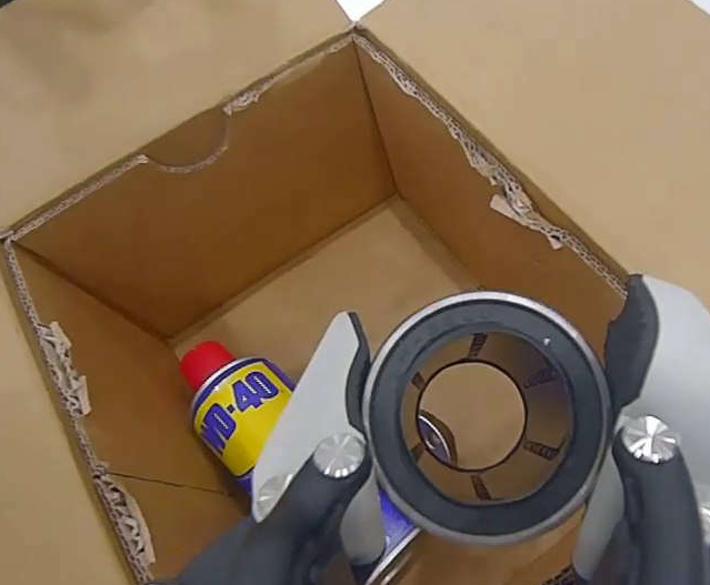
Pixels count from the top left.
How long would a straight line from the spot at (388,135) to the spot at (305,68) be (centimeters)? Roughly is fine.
8 centimeters.
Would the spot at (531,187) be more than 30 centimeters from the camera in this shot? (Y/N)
N.
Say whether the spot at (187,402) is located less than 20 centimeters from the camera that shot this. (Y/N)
N.
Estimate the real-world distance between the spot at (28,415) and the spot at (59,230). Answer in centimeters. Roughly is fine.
11 centimeters.
